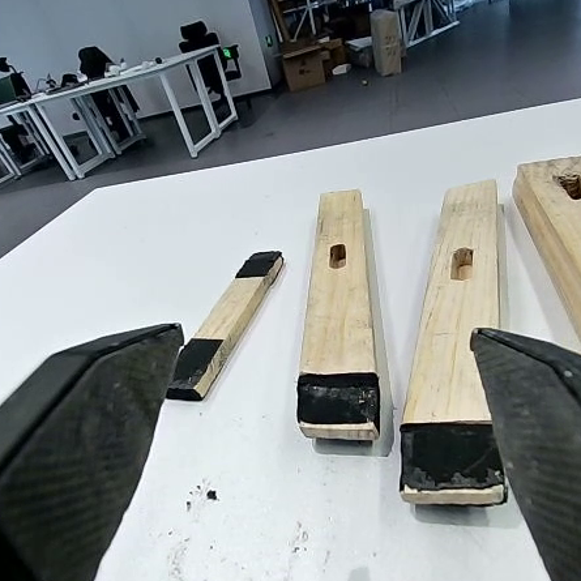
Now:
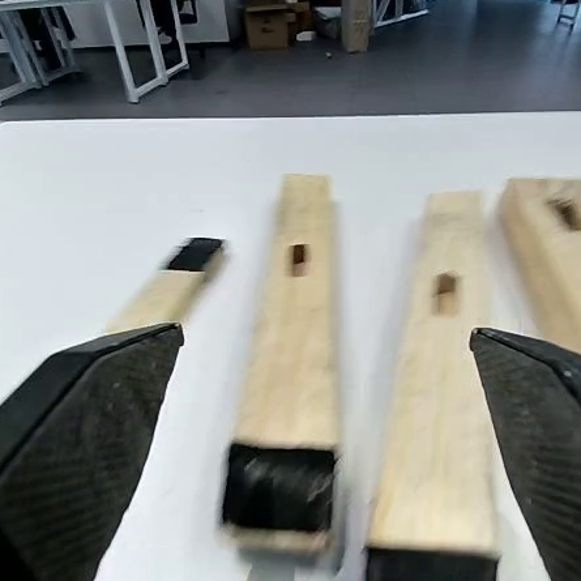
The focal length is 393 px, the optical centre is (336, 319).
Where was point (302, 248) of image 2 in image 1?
[340, 247]
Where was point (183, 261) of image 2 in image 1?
[249, 270]
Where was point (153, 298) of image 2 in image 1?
[234, 299]
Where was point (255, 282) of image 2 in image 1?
[308, 279]
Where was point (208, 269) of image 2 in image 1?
[272, 273]
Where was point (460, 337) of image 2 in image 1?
[474, 294]
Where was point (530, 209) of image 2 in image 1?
[538, 187]
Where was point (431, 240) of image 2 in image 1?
[451, 224]
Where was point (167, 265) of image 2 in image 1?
[239, 275]
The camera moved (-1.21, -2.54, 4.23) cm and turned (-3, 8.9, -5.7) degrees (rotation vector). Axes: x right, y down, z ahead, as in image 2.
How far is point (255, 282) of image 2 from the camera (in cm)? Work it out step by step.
In image 1: (308, 279)
Lens distortion: small
With the camera's turn undone = (308, 279) rotated by (3, -8.9, 5.7) degrees = (250, 251)
Disparity in y = 251 − 282 = -31 px
Pixels from centre = 251 − 319 = -68 px
Depth = (focal length × move down − pixels from centre × move ahead) ÷ disparity = (393 × (-2.54) − (-68) × 4.23) ÷ (-31) = (-998.22 − (-287.64)) ÷ (-31) = -710.58 ÷ (-31) = 22.9 cm
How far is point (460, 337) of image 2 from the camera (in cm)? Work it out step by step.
In image 1: (474, 294)
Lens distortion: small
With the camera's turn undone = (474, 294) rotated by (3, -8.9, 5.7) degrees = (412, 285)
Disparity in y = 285 − 337 = -52 px
Pixels from centre = 285 − 319 = -34 px
Depth = (focal length × move down − pixels from centre × move ahead) ÷ disparity = (393 × (-2.54) − (-34) × 4.23) ÷ (-52) = (-998.22 − (-143.82)) ÷ (-52) = -854.4 ÷ (-52) = 16.4 cm
